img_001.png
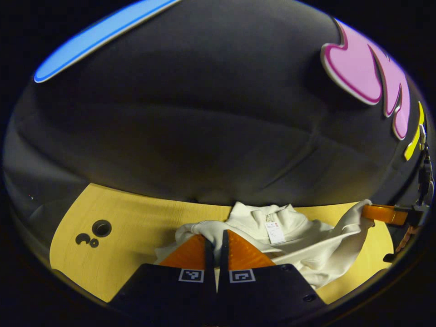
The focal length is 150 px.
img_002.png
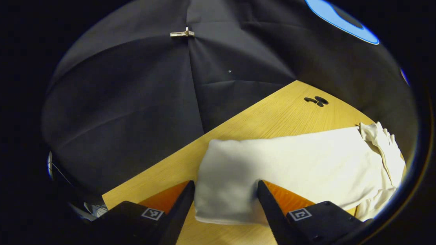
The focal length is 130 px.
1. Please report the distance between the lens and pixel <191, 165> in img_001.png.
approx. 188 mm
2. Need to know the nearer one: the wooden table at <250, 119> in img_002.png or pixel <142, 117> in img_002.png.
the wooden table at <250, 119> in img_002.png
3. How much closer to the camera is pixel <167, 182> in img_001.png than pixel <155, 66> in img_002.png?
174 mm
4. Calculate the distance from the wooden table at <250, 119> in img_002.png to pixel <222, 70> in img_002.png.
approx. 365 mm
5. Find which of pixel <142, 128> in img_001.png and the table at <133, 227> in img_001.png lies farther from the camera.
the table at <133, 227> in img_001.png
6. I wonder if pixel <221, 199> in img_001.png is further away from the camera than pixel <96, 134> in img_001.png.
yes
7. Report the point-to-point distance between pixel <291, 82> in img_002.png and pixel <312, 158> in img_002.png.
approx. 471 mm
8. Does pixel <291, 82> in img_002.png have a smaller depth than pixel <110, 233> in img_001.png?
no
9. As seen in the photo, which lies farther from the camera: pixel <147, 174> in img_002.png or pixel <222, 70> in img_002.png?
pixel <222, 70> in img_002.png
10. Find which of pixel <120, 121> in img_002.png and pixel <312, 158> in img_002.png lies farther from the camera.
pixel <120, 121> in img_002.png
